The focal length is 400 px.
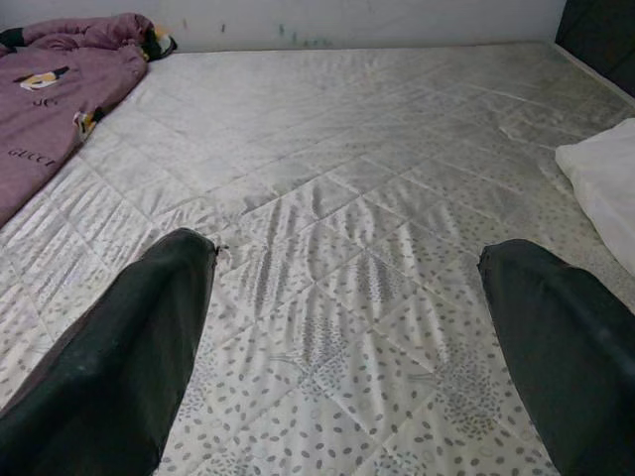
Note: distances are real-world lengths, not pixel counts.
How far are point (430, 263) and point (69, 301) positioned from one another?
46.5 centimetres

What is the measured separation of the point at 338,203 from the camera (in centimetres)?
64.4

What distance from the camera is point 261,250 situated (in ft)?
1.865

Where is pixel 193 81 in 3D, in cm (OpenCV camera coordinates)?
(-32.5, -40.6, 106.7)

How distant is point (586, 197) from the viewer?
584mm

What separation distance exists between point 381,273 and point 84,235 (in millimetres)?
445

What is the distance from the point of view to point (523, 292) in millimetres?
84

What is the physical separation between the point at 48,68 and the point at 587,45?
1404mm

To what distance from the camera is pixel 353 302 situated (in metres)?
0.491

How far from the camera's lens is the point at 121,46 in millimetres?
1155

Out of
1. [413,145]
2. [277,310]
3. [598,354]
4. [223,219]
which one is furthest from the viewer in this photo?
[413,145]

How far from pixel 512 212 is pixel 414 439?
0.388 m

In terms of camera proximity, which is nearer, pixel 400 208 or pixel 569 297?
pixel 569 297

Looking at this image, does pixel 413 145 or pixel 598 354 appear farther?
pixel 413 145

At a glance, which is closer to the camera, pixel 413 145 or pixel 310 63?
pixel 413 145

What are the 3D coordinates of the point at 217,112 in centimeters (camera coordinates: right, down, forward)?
(-22.6, -28.0, 92.0)

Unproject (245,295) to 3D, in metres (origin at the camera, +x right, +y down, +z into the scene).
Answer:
(-0.089, 0.075, 0.507)

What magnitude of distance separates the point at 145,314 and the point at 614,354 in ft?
0.237

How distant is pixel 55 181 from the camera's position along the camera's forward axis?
73.2 cm

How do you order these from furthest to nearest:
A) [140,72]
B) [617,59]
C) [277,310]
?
[140,72] > [617,59] > [277,310]

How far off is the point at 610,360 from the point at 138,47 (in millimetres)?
1345

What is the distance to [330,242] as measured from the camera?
575 millimetres

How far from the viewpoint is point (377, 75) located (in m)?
1.049
